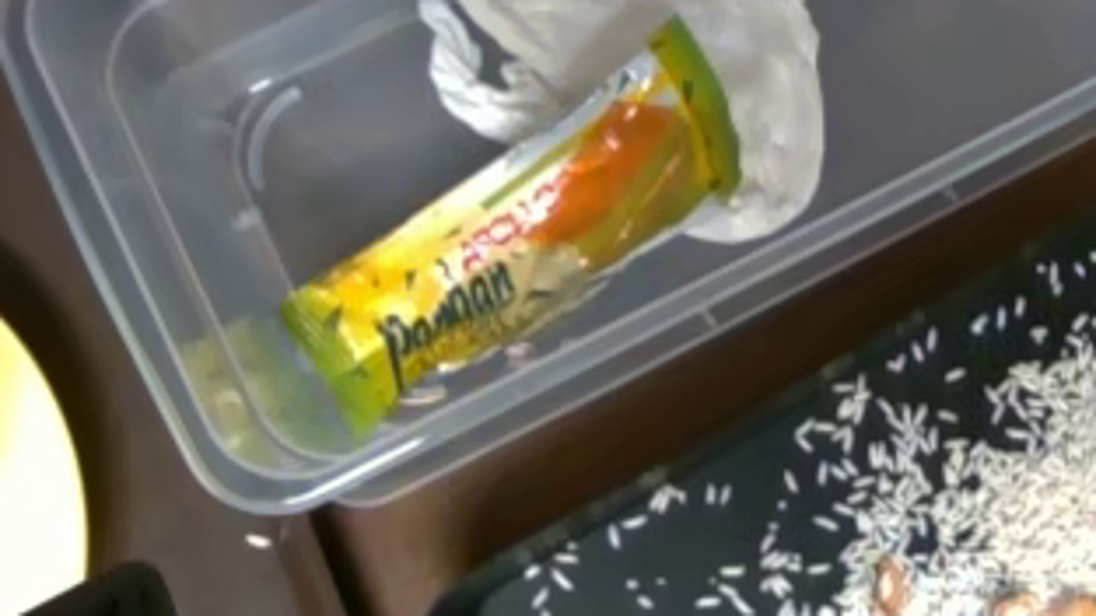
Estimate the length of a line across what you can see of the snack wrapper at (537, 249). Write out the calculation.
Real size ~ 4.3 cm
Edge pixels: (482, 173), (577, 303)
Size in pixels = sqrt((577 - 482)**2 + (303 - 173)**2) = 161 px
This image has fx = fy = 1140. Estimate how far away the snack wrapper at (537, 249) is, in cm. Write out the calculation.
Distance from the camera = focal length * real size / size in pixels = 1140 * 4.3 / 161 = 30.4 cm
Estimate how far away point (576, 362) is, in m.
0.30
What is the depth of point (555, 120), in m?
0.32
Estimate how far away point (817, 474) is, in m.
0.33
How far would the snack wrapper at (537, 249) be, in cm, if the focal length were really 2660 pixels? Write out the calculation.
Distance from the camera = focal length * real size / size in pixels = 2660 * 4.3 / 161 = 71.0 cm
